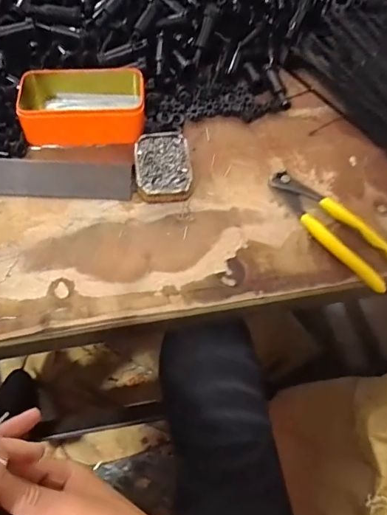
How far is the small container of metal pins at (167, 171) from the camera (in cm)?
47.6
